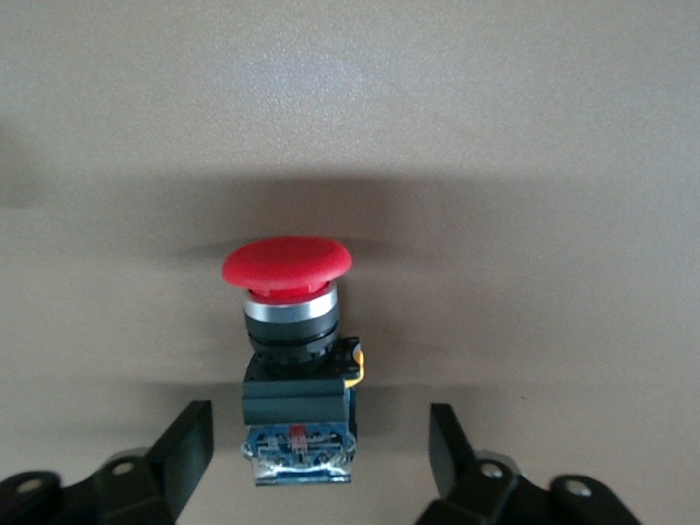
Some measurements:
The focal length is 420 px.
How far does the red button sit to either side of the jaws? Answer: Left 0.4 inches.
